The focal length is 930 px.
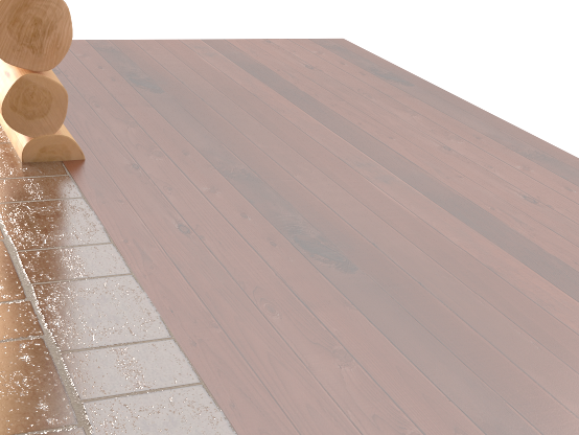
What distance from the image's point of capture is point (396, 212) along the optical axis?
15.2 feet

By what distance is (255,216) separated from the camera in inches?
172

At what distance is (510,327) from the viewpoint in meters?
3.64

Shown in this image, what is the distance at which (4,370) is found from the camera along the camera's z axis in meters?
2.97

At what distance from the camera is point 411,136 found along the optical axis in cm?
581

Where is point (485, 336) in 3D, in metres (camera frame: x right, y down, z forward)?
(0.75, 0.45, 3.56)

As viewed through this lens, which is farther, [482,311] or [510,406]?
[482,311]

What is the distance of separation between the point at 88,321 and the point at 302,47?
4.84 meters

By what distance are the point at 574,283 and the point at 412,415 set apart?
55.3 inches

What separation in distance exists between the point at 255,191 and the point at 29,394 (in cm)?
205

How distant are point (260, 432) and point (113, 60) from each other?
14.8 ft

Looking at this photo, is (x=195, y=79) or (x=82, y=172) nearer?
(x=82, y=172)

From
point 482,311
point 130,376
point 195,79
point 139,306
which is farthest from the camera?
point 195,79

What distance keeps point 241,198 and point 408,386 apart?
169 cm

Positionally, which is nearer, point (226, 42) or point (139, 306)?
point (139, 306)

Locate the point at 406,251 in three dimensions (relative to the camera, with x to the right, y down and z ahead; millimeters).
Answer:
(522, 154, 4203)

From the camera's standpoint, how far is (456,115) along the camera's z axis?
634cm

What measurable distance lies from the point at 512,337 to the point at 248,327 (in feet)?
3.34

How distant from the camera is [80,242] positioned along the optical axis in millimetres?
3926

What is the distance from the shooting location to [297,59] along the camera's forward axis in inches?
290

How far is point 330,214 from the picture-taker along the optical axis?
450cm

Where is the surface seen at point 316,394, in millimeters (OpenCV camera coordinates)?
(89, 587, 3052)

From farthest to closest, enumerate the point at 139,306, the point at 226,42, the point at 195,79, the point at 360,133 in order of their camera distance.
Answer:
the point at 226,42
the point at 195,79
the point at 360,133
the point at 139,306
